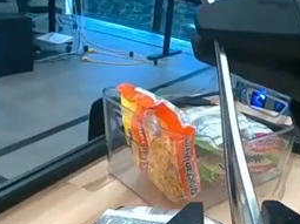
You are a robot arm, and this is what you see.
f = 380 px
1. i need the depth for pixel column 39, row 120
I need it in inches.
108.9 in
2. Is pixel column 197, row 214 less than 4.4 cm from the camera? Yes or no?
No
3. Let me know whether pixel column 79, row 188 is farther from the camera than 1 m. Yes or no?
No
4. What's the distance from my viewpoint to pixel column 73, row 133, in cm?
261.9 cm
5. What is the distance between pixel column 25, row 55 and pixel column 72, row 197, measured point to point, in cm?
352.3 cm
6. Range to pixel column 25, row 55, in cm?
375.8 cm
